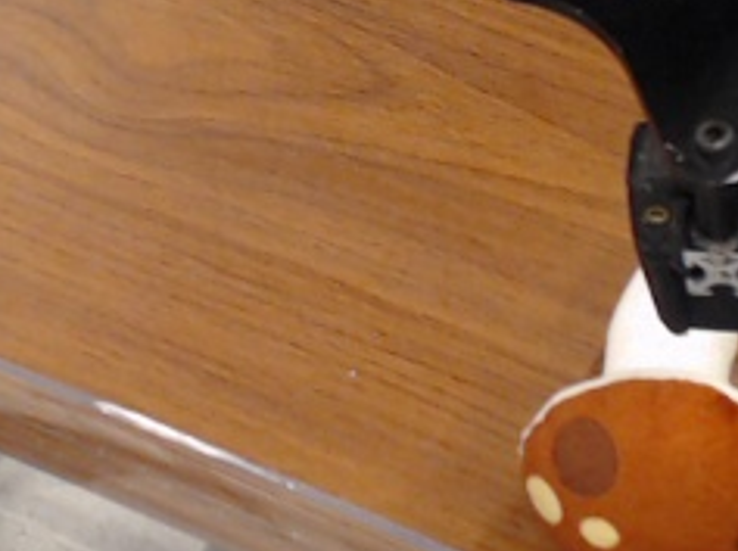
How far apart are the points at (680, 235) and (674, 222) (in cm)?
0.3
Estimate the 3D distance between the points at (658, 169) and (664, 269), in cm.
2.0
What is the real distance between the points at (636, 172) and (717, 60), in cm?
2.1
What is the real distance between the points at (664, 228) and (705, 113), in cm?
2.6
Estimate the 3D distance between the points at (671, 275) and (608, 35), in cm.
4.3
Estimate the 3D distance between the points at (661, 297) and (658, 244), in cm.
1.6
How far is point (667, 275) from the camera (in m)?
0.29
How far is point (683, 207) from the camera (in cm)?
27.5
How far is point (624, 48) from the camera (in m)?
0.27
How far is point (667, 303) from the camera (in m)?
0.30
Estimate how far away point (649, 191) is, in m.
0.27
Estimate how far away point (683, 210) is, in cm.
27.6
